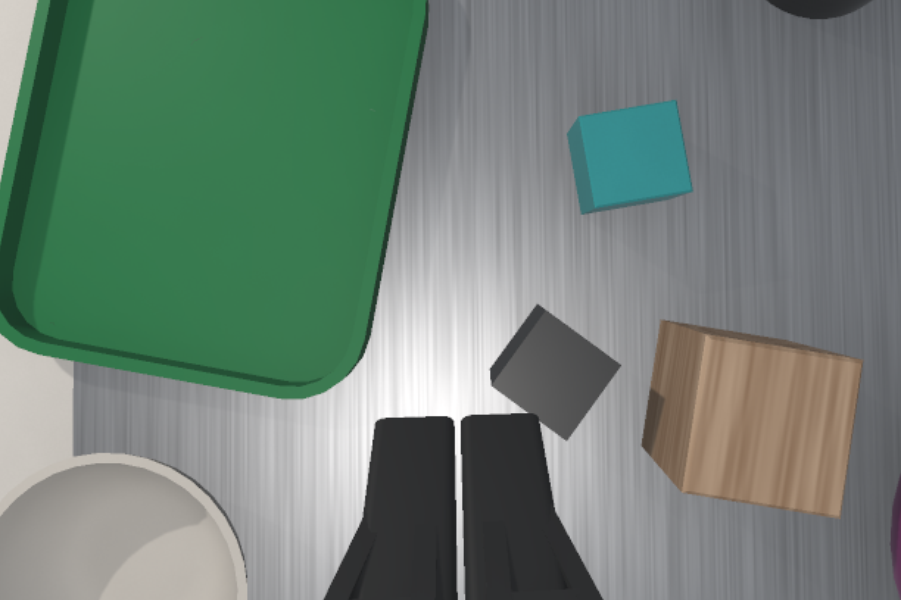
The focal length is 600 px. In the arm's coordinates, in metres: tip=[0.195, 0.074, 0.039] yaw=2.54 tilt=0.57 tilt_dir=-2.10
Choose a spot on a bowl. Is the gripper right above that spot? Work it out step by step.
Bowl: pixel (106, 558)
Where the gripper would land: (471, 332)
Gap right in the picture ≈ -0.123 m
Gap up in the picture ≈ -0.071 m
Picture right, in the arm's axes = (cos(yaw), sin(yaw)) = (cos(2.54), sin(2.54)) = (-0.824, 0.566)
Picture up, in the arm's axes = (-sin(yaw), cos(yaw)) = (-0.566, -0.824)
Move = gap right × picture right + gap up × picture up = -0.123 × (-0.824, 0.566) + (-0.071) × (-0.566, -0.824) = (0.142, -0.011) m
New position = tip + move = (0.195, 0.074) + (0.142, -0.011) = (0.337, 0.063) m
Length of the move = √(0.142² + (-0.011)²) = 0.142 m
Lined up (within 0.02 m)? 0.142 ≥ 0.02, so no
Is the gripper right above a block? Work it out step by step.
Block: pixel (552, 372)
Where the gripper would land: (471, 332)
Gap right in the picture ≈ 0.024 m
Gap up in the picture ≈ -0.009 m
Picture right, in the arm's axes = (cos(yaw), sin(yaw)) = (cos(2.54), sin(2.54)) = (-0.824, 0.566)
Picture up, in the arm's axes = (-sin(yaw), cos(yaw)) = (-0.566, -0.824)
Move = gap right × picture right + gap up × picture up = 0.024 × (-0.824, 0.566) + (-0.009) × (-0.566, -0.824) = (-0.015, 0.021) m
New position = tip + move = (0.195, 0.074) + (-0.015, 0.021) = (0.180, 0.095) m
Length of the move = √((-0.015)² + 0.021²) = 0.026 m
Lined up (within 0.02 m)? 0.026 ≥ 0.02, so no
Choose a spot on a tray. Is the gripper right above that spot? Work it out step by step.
Tray: pixel (206, 144)
Where the gripper would land: (471, 332)
Gap right in the picture ≈ -0.089 m
Gap up in the picture ≈ 0.068 m
Picture right, in the arm's axes = (cos(yaw), sin(yaw)) = (cos(2.54), sin(2.54)) = (-0.824, 0.566)
Picture up, in the arm's axes = (-sin(yaw), cos(yaw)) = (-0.566, -0.824)
Move = gap right × picture right + gap up × picture up = -0.089 × (-0.824, 0.566) + 0.068 × (-0.566, -0.824) = (0.035, -0.106) m
New position = tip + move = (0.195, 0.074) + (0.035, -0.106) = (0.230, -0.032) m
Length of the move = √(0.035² + (-0.106)²) = 0.112 m
Lined up (within 0.02 m)? 0.112 ≥ 0.02, so no
